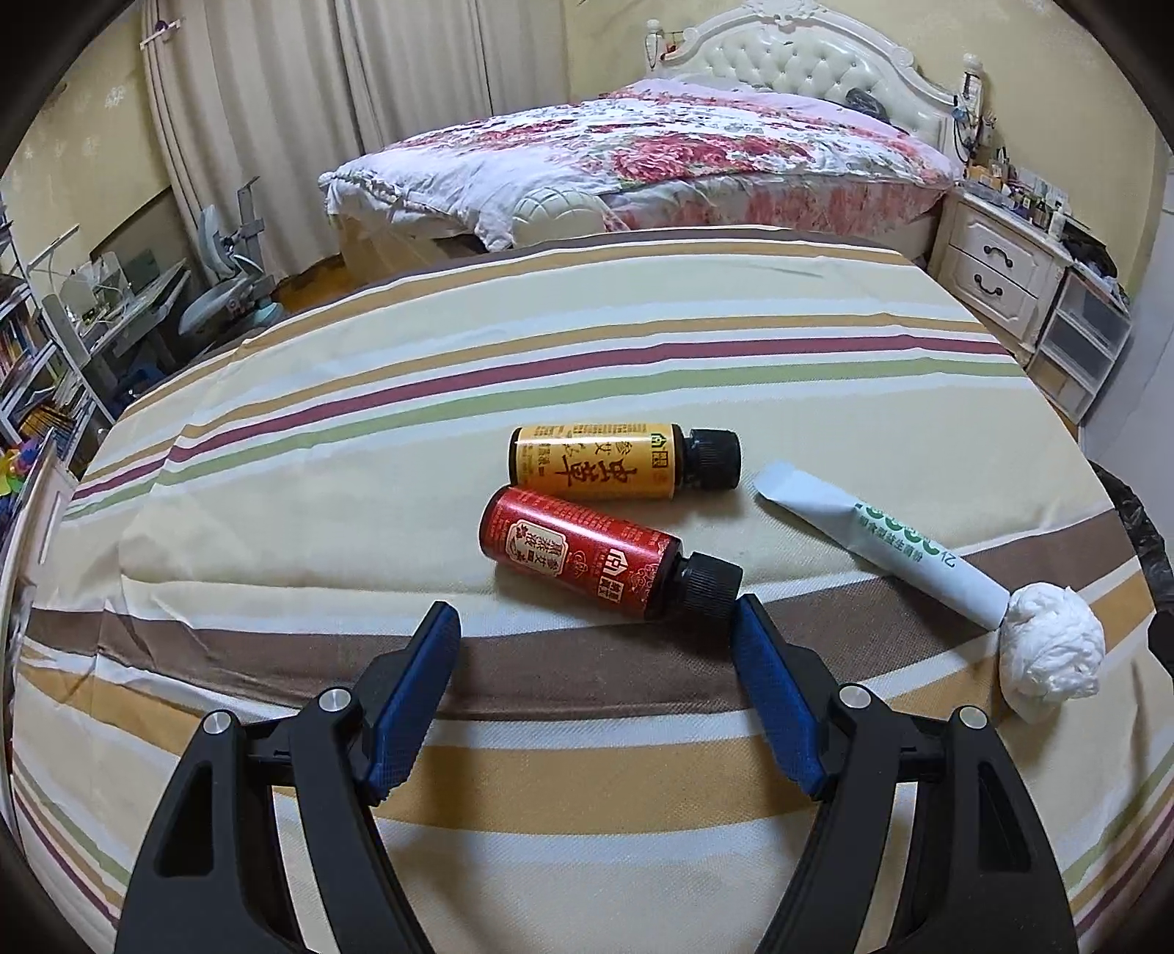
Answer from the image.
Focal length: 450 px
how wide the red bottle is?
2.2 cm
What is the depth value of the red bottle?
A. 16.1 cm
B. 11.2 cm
B
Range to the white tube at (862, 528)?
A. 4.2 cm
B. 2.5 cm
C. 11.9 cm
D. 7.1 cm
C
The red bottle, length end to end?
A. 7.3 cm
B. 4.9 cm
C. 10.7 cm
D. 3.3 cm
A
